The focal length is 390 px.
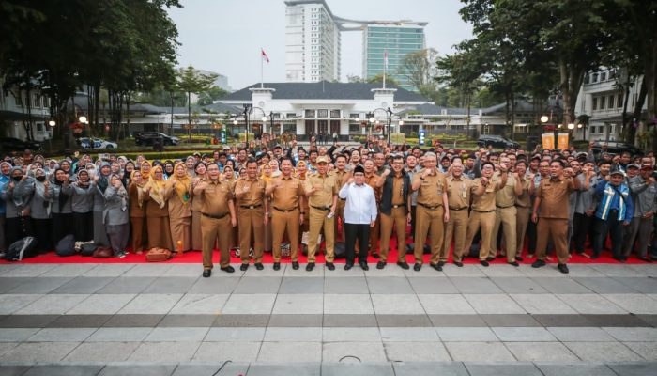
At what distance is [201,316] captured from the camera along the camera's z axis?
17.3 ft

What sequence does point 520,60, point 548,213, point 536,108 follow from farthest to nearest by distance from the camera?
point 536,108 > point 520,60 > point 548,213

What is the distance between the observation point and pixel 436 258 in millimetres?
7289

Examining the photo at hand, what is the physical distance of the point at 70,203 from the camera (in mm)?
8047

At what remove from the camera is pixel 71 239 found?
8023 millimetres

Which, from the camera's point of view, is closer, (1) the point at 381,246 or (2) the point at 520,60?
(1) the point at 381,246

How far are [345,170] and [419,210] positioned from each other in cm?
175

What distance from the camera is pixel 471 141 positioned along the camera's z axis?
149 ft

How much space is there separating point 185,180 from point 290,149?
225 inches

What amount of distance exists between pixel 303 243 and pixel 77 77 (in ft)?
94.2

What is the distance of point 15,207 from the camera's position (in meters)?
7.77

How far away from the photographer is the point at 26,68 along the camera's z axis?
86.7 feet

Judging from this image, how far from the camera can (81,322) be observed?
511 cm

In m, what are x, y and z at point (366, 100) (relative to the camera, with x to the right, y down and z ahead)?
(5.49, -12.67, 55.78)

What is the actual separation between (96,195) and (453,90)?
7051cm

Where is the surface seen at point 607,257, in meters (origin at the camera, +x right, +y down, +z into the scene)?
(5.81, 1.44, 8.04)

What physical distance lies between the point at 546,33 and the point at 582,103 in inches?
1378

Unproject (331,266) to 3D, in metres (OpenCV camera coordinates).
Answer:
(0.06, 1.46, 7.21)

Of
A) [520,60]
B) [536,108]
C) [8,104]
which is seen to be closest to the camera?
[520,60]

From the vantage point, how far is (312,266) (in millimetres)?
7184

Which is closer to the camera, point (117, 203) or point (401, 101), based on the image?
point (117, 203)

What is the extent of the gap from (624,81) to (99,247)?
40.8 m

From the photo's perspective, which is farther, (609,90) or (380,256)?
(609,90)
